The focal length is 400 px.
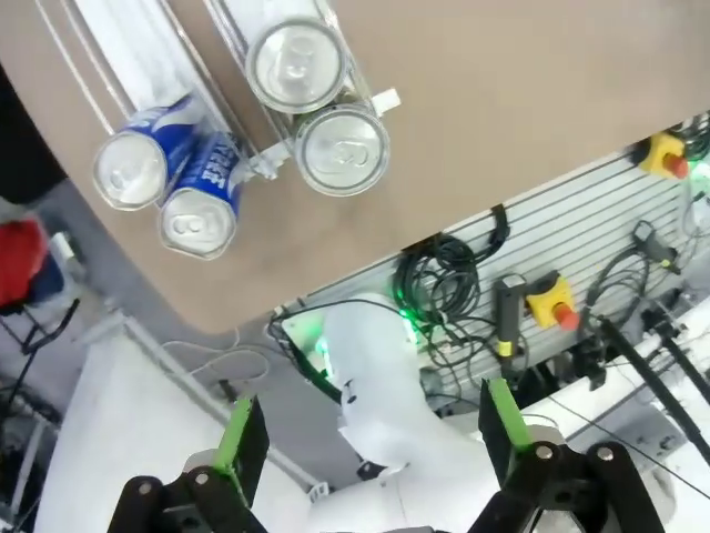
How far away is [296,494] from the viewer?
2239mm

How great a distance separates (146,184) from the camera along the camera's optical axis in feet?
0.723

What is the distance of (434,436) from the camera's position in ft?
1.456

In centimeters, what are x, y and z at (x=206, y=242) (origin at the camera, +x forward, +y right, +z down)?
(25.2, -9.9, -2.0)

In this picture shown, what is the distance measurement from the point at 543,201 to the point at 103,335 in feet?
5.800

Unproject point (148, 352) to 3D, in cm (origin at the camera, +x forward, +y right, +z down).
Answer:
(161.0, -93.5, 35.5)

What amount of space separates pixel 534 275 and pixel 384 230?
1.298 ft

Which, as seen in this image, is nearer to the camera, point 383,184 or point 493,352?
point 383,184

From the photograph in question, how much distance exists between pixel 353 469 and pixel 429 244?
2.302 metres

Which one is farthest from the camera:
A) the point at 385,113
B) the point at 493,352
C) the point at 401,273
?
the point at 493,352

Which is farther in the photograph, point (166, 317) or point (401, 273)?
point (166, 317)

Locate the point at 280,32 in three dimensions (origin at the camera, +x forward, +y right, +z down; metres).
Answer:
(0.182, -0.040, -0.126)

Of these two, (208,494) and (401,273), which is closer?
(208,494)

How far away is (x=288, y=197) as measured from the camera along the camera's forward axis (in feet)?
1.296

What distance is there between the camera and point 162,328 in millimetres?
1591

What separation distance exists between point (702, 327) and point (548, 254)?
57.3cm

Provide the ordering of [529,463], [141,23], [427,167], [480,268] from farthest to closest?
[480,268] → [427,167] → [141,23] → [529,463]

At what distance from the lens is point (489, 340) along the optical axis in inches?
29.04

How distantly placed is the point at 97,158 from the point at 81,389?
1.625 m

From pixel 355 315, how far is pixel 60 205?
1.289 m

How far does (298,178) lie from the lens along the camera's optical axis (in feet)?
1.265

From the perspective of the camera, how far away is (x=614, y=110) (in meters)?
0.385

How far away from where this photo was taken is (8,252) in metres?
0.967
